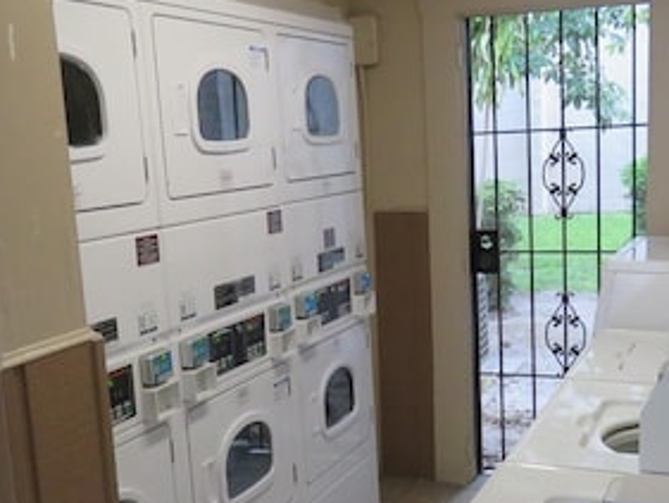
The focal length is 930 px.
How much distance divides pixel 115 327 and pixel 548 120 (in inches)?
99.1

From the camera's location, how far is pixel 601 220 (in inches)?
170

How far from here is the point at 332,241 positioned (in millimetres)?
3835

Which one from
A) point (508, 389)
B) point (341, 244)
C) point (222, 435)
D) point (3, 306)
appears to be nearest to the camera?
point (3, 306)

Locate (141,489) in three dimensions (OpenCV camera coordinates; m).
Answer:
(-0.54, 0.68, 2.64)

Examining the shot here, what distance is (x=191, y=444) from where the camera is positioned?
289 cm

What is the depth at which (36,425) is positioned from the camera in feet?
5.88

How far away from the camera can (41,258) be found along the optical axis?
1830 mm

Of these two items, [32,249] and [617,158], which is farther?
[617,158]

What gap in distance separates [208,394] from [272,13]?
140 cm

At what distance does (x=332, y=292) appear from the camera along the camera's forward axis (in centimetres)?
382

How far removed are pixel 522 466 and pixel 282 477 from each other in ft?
5.36

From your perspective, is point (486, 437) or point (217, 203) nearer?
point (217, 203)

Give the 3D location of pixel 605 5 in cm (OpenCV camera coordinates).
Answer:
(120, -108, 412)

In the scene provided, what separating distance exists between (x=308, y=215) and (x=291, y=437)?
854 millimetres

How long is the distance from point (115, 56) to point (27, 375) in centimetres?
114

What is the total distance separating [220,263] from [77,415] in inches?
48.1

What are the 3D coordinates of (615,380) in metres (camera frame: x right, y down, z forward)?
(0.80, 0.37, 2.61)

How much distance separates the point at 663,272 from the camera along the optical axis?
3177mm

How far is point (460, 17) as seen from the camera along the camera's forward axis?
14.3ft

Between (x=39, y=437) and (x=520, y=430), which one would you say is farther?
(x=520, y=430)

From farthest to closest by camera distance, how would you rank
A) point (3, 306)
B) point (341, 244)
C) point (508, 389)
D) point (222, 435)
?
point (508, 389), point (341, 244), point (222, 435), point (3, 306)

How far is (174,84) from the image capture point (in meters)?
2.86
